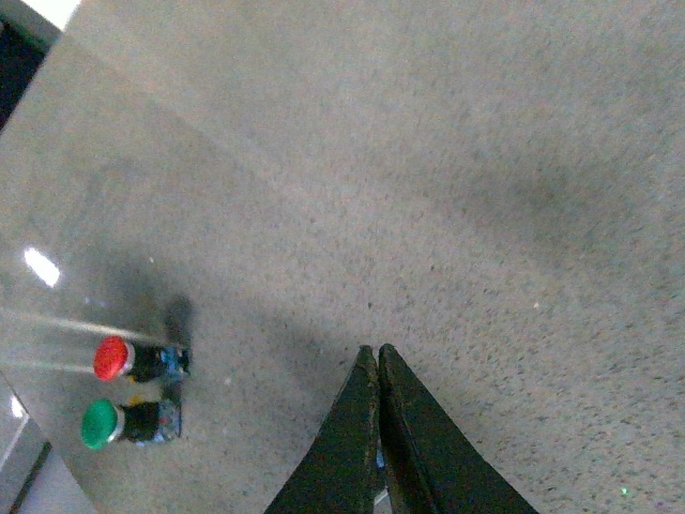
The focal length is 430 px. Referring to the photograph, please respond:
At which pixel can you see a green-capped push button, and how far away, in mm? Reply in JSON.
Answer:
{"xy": [100, 425], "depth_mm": 331}

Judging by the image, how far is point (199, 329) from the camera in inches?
16.29

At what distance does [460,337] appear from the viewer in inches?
11.51

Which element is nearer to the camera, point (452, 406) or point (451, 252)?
point (452, 406)

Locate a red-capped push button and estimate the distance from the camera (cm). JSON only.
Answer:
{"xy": [112, 359], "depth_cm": 35.1}

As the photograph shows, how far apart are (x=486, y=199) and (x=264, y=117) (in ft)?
0.87

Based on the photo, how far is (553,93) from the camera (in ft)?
1.04

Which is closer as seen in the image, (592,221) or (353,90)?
(592,221)

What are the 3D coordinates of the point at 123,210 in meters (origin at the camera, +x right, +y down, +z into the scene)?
(-0.271, -0.064, 0.524)

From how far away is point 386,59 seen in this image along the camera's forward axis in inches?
16.08

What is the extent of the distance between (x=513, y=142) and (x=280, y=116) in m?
0.24

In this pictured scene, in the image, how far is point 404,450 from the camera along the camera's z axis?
0.242 ft

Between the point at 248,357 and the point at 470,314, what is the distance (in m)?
0.20

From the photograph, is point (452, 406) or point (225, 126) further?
point (225, 126)

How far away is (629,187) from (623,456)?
16.3cm

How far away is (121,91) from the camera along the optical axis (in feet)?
2.03

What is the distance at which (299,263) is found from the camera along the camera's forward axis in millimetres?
377

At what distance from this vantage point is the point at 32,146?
2.295ft

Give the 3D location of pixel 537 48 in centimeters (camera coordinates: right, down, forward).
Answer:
(15.6, -17.0, 33.7)
